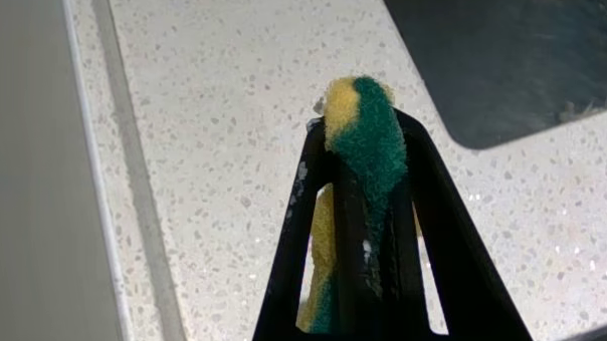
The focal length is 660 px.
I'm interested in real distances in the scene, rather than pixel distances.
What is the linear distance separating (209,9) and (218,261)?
6.30 inches

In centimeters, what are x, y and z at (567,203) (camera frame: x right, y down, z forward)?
(13.2, 1.6, 32.5)

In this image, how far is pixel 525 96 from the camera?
607mm

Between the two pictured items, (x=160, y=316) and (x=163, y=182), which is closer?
(x=160, y=316)

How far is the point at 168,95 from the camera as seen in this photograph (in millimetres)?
370

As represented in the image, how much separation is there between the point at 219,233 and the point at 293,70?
105 millimetres

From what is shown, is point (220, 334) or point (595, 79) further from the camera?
point (595, 79)

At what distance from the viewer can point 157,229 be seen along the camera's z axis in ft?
1.079

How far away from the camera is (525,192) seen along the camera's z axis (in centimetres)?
33.0

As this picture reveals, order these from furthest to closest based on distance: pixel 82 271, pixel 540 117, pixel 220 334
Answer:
1. pixel 540 117
2. pixel 220 334
3. pixel 82 271

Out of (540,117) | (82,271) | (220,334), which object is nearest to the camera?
(82,271)

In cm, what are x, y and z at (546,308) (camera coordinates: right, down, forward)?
(11.2, 6.3, 30.1)

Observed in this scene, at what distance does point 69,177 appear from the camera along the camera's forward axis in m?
0.268

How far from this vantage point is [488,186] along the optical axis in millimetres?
333

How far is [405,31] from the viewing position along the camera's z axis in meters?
0.647

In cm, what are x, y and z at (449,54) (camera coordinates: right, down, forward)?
(14.1, -11.3, 63.1)

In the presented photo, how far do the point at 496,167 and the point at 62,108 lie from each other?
8.41 inches

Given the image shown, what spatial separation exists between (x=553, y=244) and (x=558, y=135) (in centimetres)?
6.3

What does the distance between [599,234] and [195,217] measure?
0.657 ft

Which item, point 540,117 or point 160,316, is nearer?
point 160,316

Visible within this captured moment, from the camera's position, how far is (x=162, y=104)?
14.46 inches

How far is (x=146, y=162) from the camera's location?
0.351 m

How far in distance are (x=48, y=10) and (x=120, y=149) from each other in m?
0.076
